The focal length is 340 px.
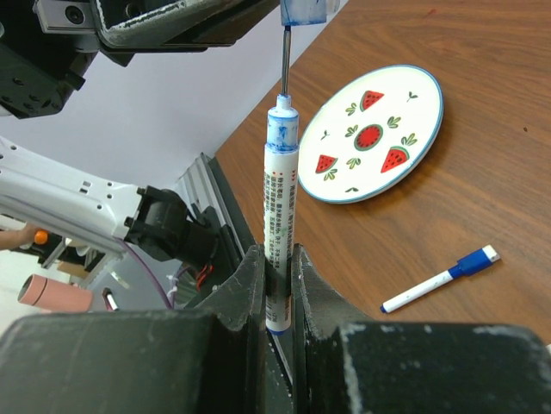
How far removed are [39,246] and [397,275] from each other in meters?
1.478

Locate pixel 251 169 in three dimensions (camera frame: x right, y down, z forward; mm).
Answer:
(-55, -76, 606)

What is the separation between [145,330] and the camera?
3.3 centimetres

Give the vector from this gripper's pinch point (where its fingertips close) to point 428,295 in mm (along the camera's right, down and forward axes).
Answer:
(134, 57, 156)

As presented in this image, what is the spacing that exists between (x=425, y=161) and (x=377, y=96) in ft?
0.452

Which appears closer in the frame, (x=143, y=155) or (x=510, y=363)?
(x=510, y=363)

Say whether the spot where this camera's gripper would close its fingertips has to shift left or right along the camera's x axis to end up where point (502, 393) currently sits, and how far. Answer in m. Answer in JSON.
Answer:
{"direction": "right", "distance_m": 0.021}

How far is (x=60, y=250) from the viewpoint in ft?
4.257

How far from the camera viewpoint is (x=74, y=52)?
225 millimetres

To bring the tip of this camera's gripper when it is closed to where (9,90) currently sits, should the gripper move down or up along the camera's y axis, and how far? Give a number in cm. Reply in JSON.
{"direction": "up", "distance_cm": 10.0}

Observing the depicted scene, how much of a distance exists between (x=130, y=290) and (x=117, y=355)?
0.734 meters

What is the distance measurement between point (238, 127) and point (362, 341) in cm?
72.4

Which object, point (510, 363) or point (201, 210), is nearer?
point (510, 363)

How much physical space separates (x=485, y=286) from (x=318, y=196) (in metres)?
0.214

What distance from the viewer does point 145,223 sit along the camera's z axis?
44.1 cm

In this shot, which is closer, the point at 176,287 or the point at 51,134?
the point at 176,287

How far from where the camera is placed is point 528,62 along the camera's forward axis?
34.2cm

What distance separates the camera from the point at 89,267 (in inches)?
42.35

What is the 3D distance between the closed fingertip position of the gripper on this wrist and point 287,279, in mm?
22

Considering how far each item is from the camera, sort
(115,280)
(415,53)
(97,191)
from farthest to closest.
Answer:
(115,280)
(415,53)
(97,191)

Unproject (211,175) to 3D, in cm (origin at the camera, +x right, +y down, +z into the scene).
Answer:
(-14.8, -7.6, 70.4)

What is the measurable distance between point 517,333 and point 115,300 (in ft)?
2.604

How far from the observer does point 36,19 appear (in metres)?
0.206

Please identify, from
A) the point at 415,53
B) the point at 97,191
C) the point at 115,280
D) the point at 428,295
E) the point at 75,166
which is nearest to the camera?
the point at 428,295

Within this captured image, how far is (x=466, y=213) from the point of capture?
315 mm

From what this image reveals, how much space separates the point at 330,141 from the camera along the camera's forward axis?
1.579ft

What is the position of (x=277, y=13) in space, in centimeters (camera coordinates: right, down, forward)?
(-0.9, -38.6, 65.2)
